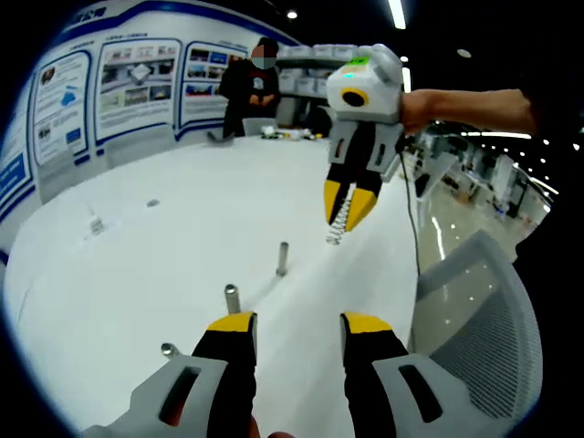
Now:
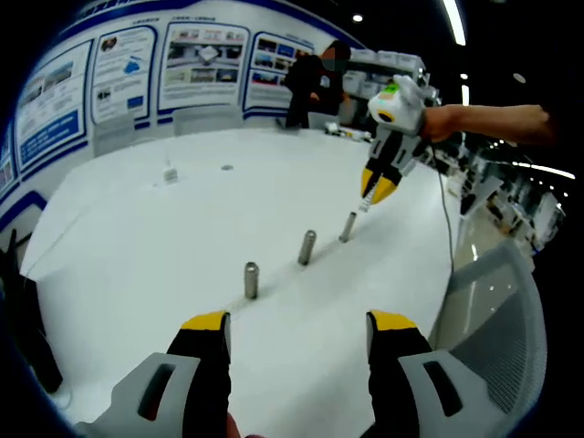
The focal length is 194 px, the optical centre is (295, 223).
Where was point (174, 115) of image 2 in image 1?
[105, 147]
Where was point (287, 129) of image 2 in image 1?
[222, 140]
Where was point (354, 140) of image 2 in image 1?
[293, 140]
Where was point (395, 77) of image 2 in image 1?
moved
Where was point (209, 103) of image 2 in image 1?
[145, 125]
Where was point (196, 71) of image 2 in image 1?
[129, 93]
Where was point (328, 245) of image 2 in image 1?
[264, 285]
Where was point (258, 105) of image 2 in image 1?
[194, 119]
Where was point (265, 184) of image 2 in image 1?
[191, 217]
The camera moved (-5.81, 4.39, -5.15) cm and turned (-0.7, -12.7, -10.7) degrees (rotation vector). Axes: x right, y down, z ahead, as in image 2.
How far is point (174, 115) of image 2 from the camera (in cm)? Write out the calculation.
Match in image 1: (105, 147)
Lens distortion: too large to triangulate
Depth ≈ 76.1 cm
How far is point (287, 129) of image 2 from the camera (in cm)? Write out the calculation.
Match in image 1: (222, 140)
Lens distortion: too large to triangulate
Depth ≈ 105.3 cm
